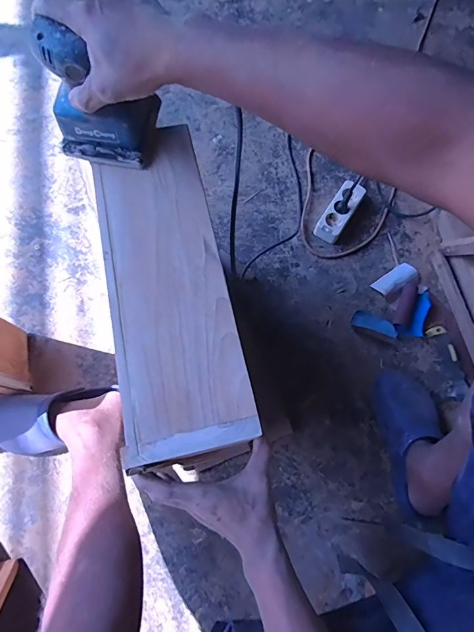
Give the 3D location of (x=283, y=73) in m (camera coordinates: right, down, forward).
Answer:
(0.035, -0.179, 0.279)

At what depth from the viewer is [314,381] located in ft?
2.48

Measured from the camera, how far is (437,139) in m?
0.24

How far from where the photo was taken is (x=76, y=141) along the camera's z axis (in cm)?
44.1

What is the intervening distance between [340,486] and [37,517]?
54.6 centimetres

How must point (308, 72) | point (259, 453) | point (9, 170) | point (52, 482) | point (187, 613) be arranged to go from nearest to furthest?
point (308, 72)
point (259, 453)
point (187, 613)
point (52, 482)
point (9, 170)

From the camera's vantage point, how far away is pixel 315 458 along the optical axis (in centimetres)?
70.7

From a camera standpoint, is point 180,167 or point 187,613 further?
point 187,613

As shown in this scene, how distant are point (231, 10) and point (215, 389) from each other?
3.984 ft

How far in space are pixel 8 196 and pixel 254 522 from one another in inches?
34.57

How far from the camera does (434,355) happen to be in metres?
0.77

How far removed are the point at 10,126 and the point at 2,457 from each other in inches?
30.81

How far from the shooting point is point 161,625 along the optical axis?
618 mm

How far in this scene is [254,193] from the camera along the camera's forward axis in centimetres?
89.8

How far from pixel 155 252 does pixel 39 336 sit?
0.49m

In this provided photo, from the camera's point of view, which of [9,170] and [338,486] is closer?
[338,486]

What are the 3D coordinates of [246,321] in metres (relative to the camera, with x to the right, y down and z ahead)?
(0.020, 0.011, 0.777)

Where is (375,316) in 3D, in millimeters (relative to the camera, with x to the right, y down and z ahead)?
(296, 1, 807)

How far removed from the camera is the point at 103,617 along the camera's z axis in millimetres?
402

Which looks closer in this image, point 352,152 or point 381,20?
point 352,152

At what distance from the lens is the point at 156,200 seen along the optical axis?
0.45m

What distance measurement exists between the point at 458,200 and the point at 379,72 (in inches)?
3.80

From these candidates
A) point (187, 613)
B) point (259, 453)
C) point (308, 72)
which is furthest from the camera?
point (187, 613)
